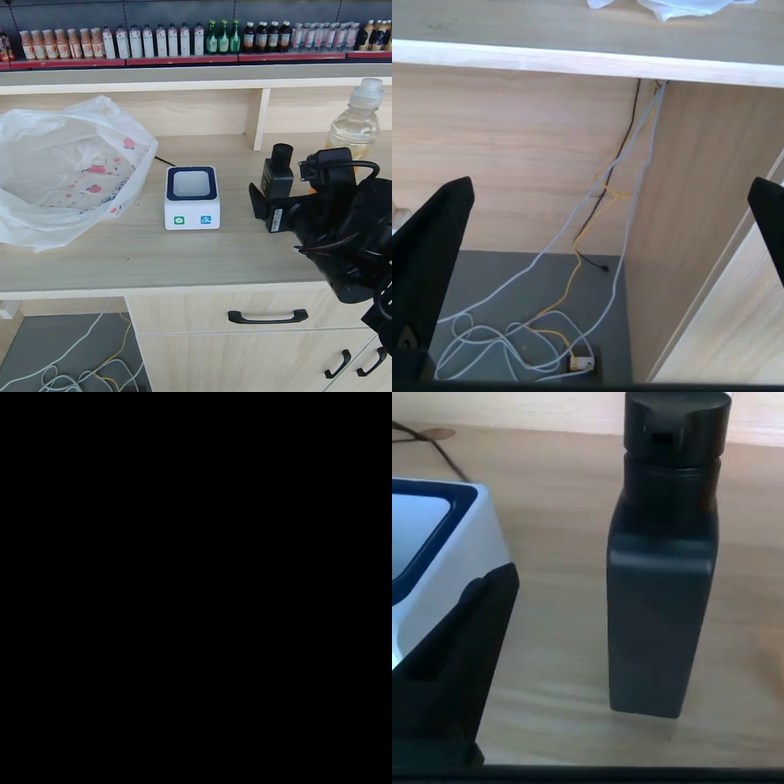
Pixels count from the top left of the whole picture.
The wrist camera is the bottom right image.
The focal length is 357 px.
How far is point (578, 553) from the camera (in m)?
0.275
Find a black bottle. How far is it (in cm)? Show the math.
Position in the image: (664, 578)
Edges: (608, 544), (715, 557)
Apparent span = √((715 − 608)² + (557 − 544)²) = 108 px
Actual span ≈ 3.2 cm
Distance from the camera = focal length × actual span / apparent span = 357 × 3.2 / 108 = 10.6 cm
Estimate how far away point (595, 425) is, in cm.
45.6
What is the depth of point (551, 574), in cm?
25.6
